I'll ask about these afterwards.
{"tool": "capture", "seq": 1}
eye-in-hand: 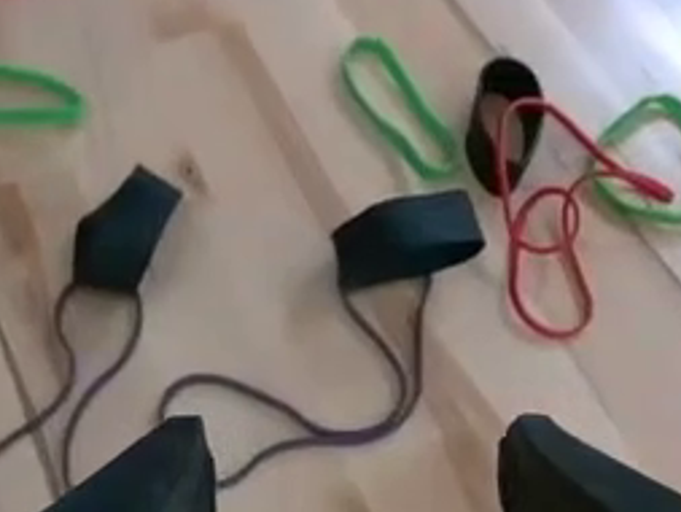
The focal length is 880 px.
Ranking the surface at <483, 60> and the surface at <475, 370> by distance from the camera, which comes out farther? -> the surface at <483, 60>
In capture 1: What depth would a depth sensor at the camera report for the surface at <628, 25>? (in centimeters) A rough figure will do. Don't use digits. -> thirty-nine centimetres
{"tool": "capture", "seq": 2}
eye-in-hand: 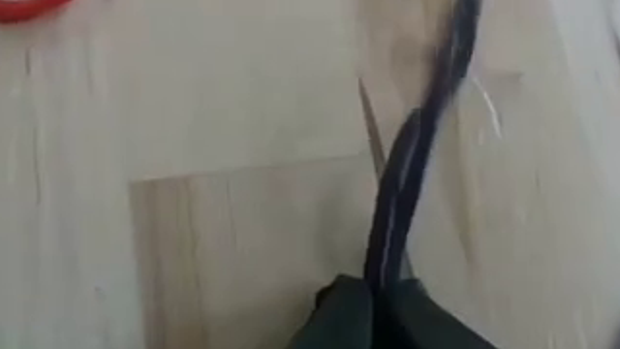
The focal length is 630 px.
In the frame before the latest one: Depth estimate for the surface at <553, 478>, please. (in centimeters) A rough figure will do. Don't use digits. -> nine centimetres
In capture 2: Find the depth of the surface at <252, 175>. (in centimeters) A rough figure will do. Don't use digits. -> nine centimetres
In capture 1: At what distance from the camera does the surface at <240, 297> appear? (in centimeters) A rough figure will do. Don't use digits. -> thirty centimetres
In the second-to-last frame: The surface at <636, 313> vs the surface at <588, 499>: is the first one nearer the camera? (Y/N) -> N
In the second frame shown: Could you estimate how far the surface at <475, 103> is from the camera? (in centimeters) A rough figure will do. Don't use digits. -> nine centimetres
